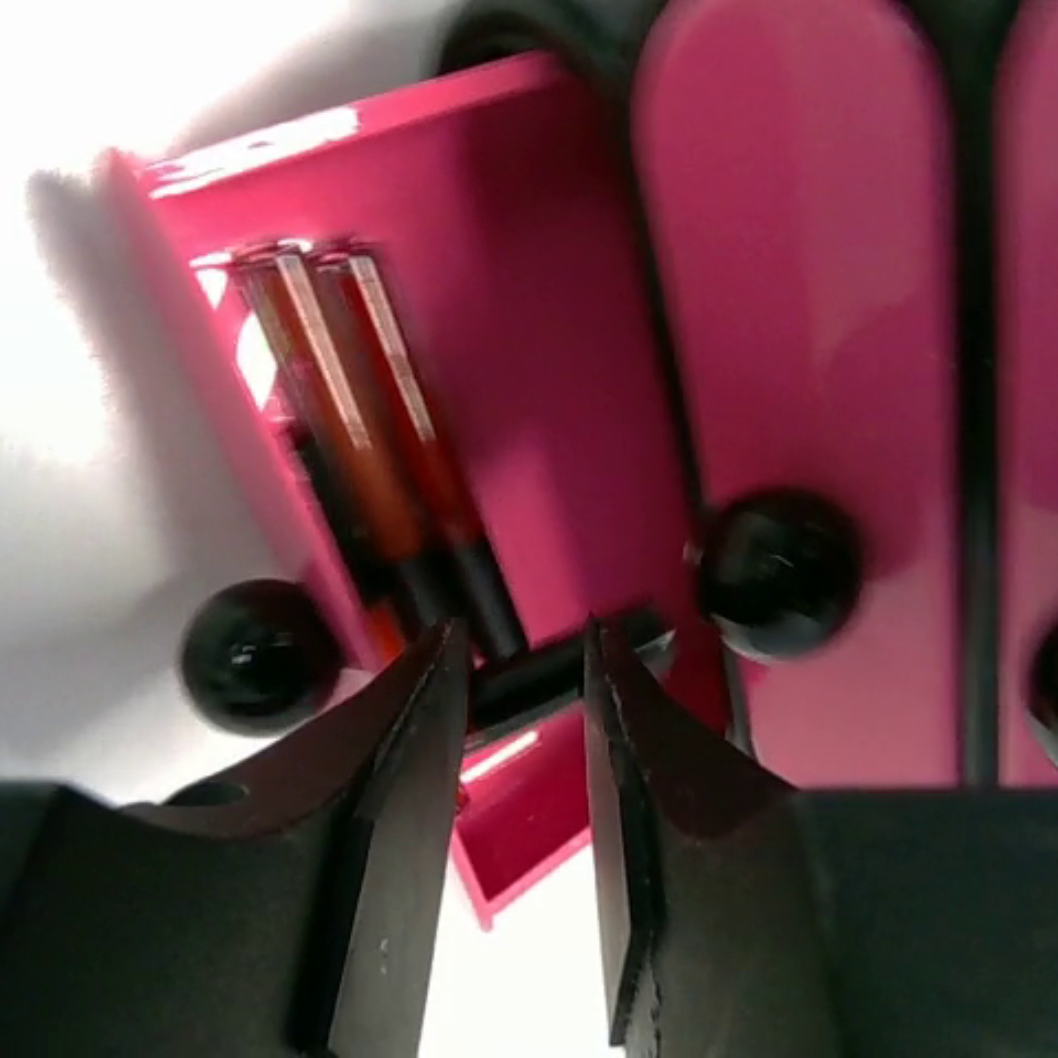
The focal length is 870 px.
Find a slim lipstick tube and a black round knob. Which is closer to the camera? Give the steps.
Slim lipstick tube: pixel (351, 265), depth ≈ 16.5 cm
Black round knob: pixel (776, 560), depth ≈ 14.2 cm
Depths: 14.2 < 16.5
Closer: black round knob
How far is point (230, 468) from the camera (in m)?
0.177
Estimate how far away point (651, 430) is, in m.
0.231
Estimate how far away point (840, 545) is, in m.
0.144
